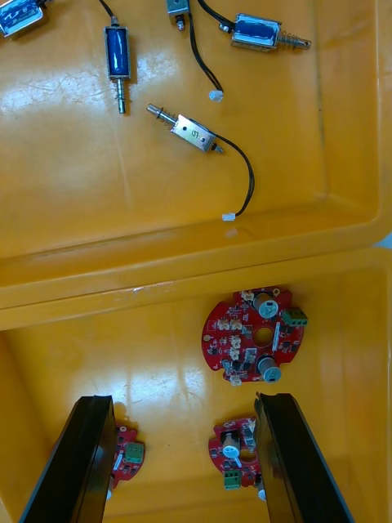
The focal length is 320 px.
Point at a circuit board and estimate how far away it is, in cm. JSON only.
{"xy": [232, 338], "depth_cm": 27.1}
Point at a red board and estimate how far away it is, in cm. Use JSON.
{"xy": [120, 471], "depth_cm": 32.7}
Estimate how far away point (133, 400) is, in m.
0.307
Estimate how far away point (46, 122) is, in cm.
23.8
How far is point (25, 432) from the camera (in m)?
0.298
